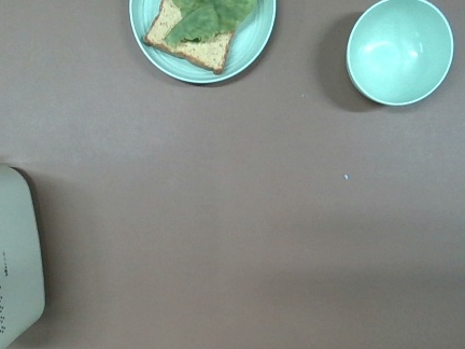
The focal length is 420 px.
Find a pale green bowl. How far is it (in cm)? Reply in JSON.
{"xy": [400, 45], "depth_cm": 56.7}
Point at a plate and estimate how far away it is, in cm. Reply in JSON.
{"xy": [250, 40], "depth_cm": 57.5}
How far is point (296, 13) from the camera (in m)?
0.58
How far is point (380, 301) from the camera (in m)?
0.64
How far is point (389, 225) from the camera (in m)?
0.62
